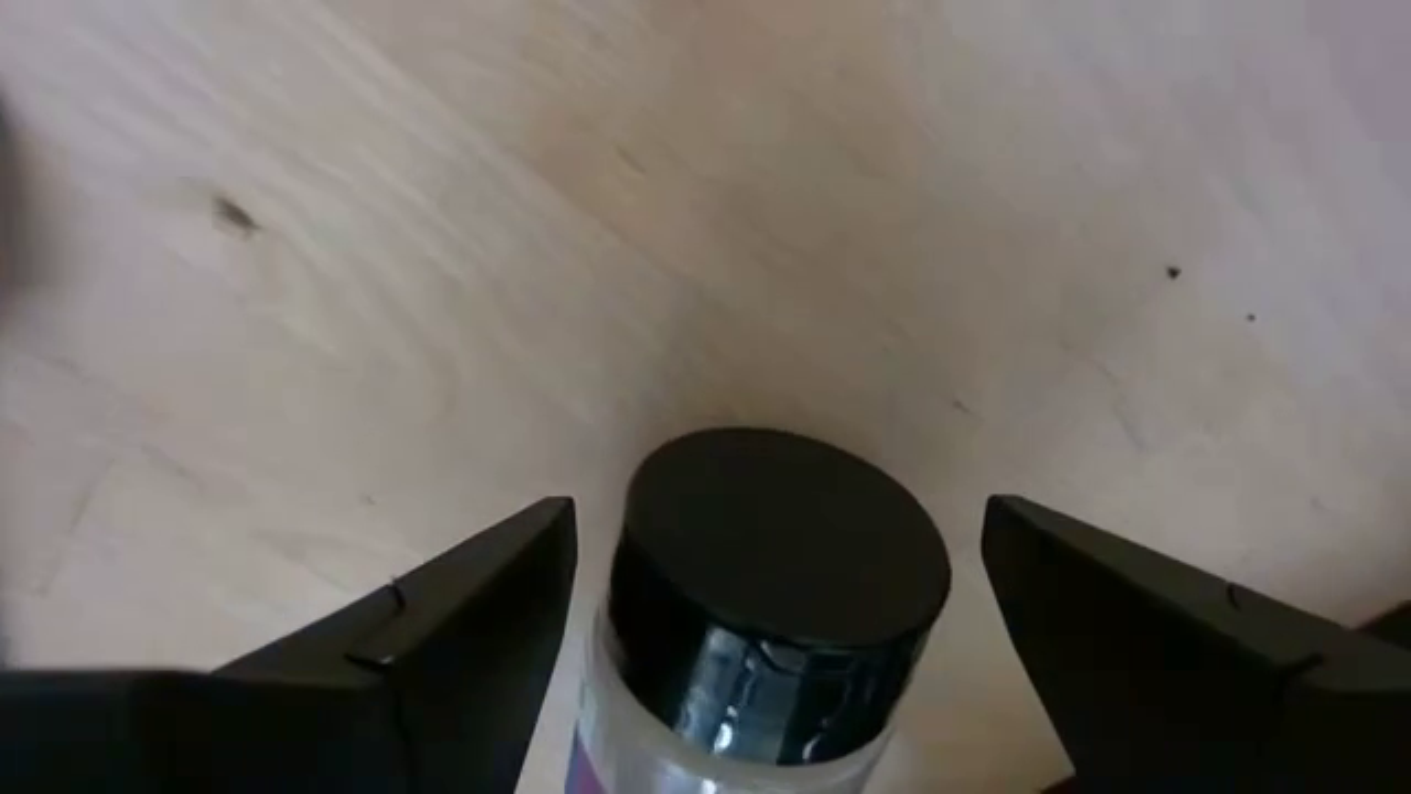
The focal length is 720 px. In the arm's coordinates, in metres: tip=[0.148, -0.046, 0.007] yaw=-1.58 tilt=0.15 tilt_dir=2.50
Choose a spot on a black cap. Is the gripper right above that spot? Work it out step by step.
Black cap: pixel (781, 565)
Spot straight below the gripper: (777, 523)
Offset right in the image ≈ 0.001 m
Offset up in the image ≈ 0.006 m, after correcting for the viewing angle (in raw pixels, the point is below the landing spot)
Image right, in the arm's axes = (cos(yaw), sin(yaw)) = (cos(-1.58), sin(-1.58)) = (-0.009, -1.000)
Image up, in the arm's axes = (-sin(yaw), cos(yaw)) = (1.000, -0.009)
Move = offset right × image right + offset up × image up = 0.001 × (-0.009, -1.000) + 0.006 × (1.000, -0.009) = (0.006, -0.001) m
Goal = tip + move = (0.148, -0.046) + (0.006, -0.001) = (0.154, -0.047) m
Distance to move = √(0.006² + (-0.001)²) = 0.006 m
Lined up (within 0.02 m)? 0.006 < 0.02, so yes
